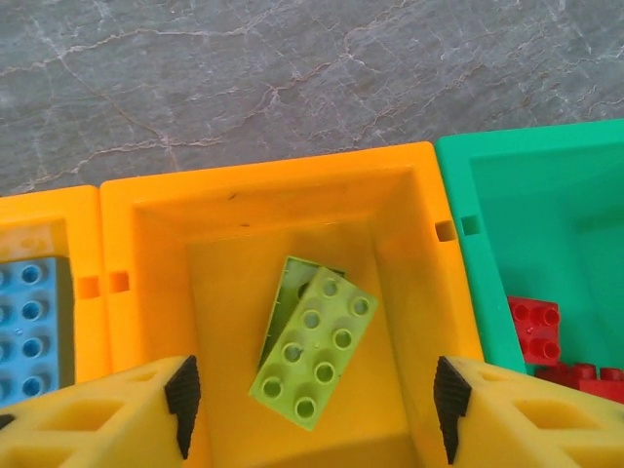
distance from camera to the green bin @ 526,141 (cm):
15
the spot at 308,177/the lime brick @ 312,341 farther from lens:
lime brick @ 312,341
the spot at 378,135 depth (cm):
23
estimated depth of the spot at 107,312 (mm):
120
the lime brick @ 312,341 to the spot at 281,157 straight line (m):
0.11
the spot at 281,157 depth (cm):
22
